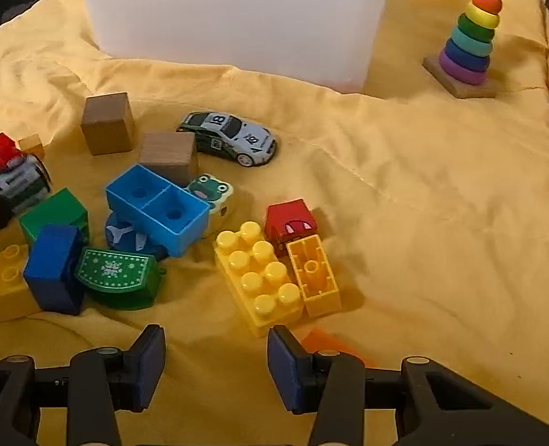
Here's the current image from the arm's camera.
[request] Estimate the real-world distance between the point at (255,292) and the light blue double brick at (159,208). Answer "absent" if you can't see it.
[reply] 6.0 centimeters
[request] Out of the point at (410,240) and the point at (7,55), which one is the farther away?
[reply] the point at (7,55)
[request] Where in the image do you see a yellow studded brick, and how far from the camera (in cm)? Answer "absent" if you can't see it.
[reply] (258,276), 17.3 centimeters
